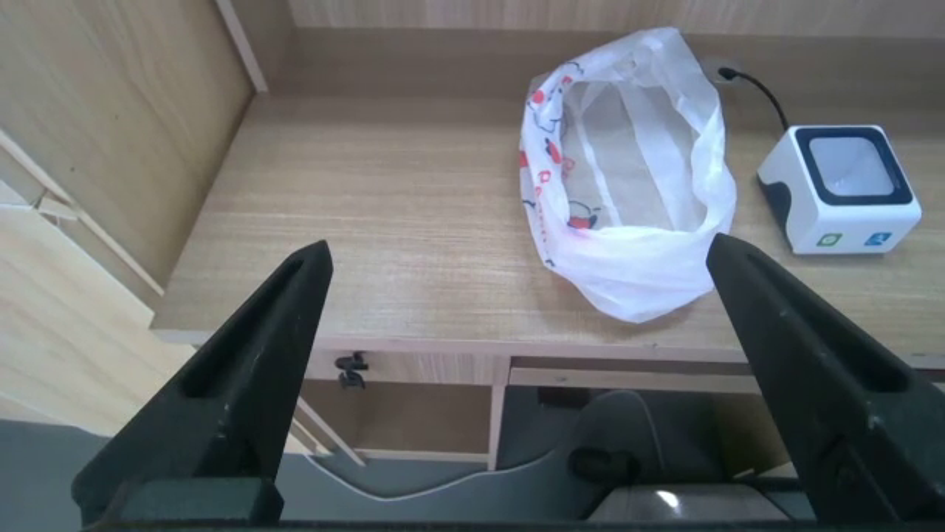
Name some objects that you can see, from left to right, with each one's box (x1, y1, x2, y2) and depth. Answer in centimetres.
1. white plastic bag: [520, 28, 735, 322]; 51.1 cm
2. white barcode scanner: [757, 126, 921, 254]; 43.5 cm

